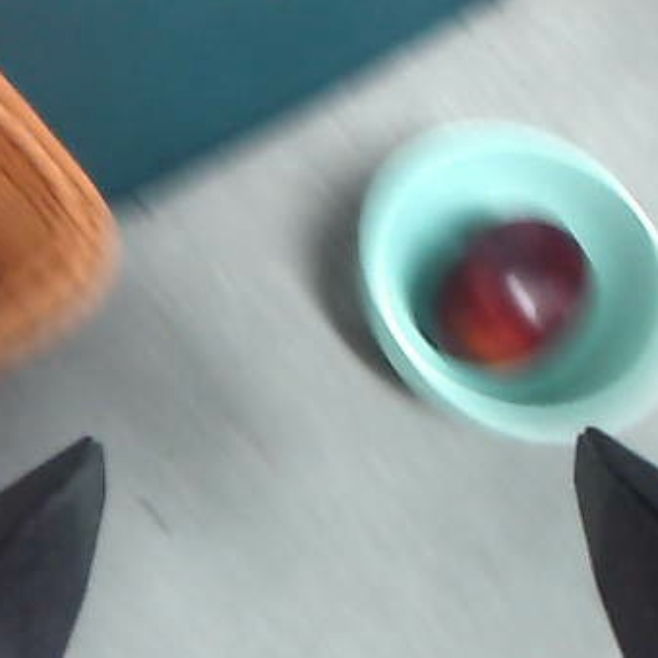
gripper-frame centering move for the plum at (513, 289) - right by 6.0 cm / down by 5.4 cm
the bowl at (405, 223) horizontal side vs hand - right
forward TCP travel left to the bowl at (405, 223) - 23.1 cm
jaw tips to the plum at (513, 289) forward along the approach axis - 18.7 cm
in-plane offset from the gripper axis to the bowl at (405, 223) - right by 2.4 cm / down by 4.4 cm
